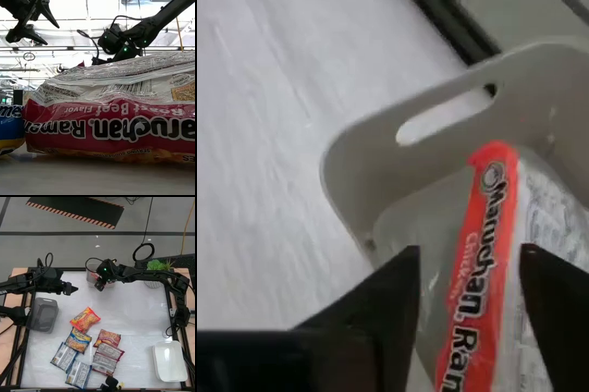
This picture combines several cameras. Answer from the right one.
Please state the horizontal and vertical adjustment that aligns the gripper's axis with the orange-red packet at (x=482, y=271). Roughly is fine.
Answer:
Right: 6mm, then down: 10mm
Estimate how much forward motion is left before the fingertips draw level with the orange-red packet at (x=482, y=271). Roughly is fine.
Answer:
8mm
